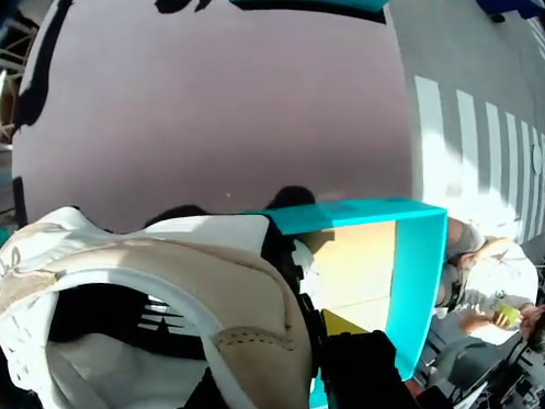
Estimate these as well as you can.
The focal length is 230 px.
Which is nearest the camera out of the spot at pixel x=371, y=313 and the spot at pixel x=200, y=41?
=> spot at pixel x=200, y=41
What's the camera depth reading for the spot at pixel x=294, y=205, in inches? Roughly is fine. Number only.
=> 15
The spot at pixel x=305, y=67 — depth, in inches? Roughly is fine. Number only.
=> 14
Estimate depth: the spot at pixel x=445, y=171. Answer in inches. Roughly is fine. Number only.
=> 49
